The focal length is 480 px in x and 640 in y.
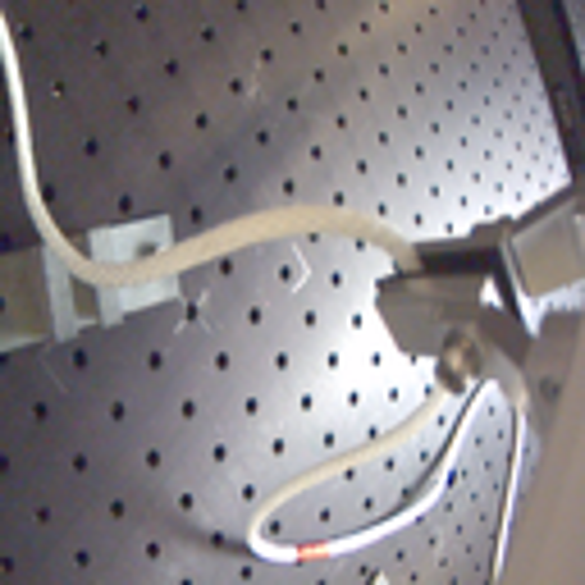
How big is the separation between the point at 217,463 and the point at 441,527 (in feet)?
0.651

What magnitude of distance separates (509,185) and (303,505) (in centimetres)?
27.3

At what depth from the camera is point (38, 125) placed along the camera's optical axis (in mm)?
182

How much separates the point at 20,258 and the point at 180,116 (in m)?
0.090

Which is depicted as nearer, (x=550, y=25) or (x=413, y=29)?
(x=413, y=29)

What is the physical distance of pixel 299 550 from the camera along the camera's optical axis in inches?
10.06

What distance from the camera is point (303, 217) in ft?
0.394

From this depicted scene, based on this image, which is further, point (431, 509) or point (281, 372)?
point (431, 509)

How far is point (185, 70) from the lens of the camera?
8.70 inches

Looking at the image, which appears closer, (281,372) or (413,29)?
(281,372)

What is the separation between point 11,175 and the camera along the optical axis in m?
0.176

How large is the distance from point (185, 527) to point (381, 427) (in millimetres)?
136

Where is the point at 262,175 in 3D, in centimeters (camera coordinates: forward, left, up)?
(24.8, 1.8, 4.7)

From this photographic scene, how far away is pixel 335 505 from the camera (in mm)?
281

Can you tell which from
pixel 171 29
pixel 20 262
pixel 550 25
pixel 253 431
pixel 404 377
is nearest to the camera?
pixel 20 262

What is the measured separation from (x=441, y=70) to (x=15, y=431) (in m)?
0.322

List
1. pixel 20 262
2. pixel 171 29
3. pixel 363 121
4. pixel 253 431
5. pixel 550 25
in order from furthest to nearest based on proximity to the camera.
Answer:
1. pixel 550 25
2. pixel 363 121
3. pixel 253 431
4. pixel 171 29
5. pixel 20 262

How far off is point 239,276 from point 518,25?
35.2 centimetres

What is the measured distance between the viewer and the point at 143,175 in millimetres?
211

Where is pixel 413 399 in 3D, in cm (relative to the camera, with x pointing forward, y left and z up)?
(31.8, -7.9, -5.3)

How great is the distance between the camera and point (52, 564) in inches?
7.34

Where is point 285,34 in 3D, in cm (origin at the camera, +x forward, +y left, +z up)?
(25.4, 0.6, 11.0)

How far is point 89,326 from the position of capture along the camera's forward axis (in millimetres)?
198
